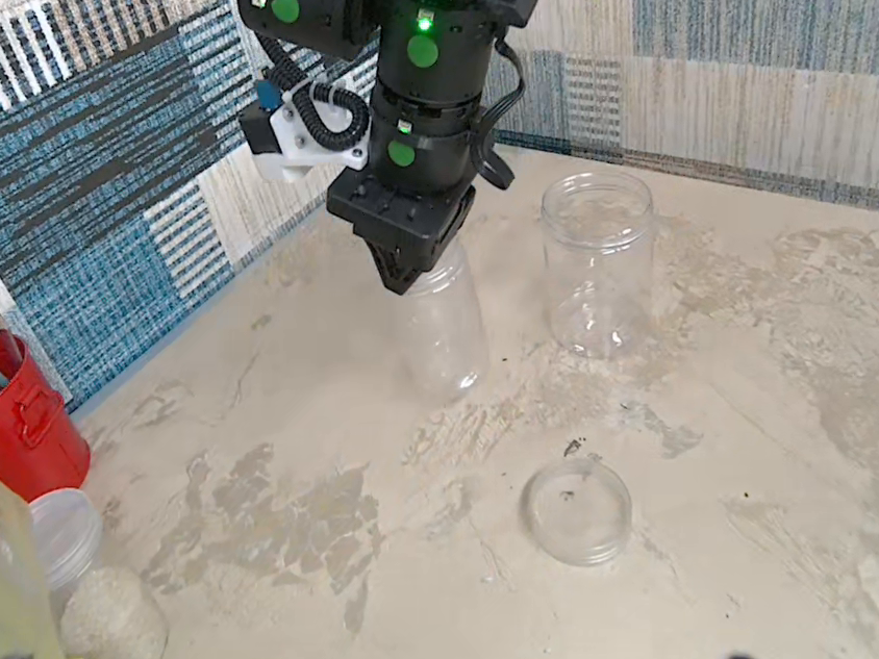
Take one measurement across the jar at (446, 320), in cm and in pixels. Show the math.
Real span ≈ 6.4 cm
Edge pixels: (399, 332), (480, 312)
Span in pixels = √((480 - 399)² + (332 - 312)²) = 83 px
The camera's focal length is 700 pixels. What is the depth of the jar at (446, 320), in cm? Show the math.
Distance from the camera = focal length × real span / span in pixels = 700 × 6.4 / 83 = 54.0 cm
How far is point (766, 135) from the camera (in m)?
0.71
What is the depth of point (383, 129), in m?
0.39
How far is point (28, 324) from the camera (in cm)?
64.4
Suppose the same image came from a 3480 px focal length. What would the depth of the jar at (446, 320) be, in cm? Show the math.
Distance from the camera = focal length × real span / span in pixels = 3480 × 6.4 / 83 = 268.3 cm
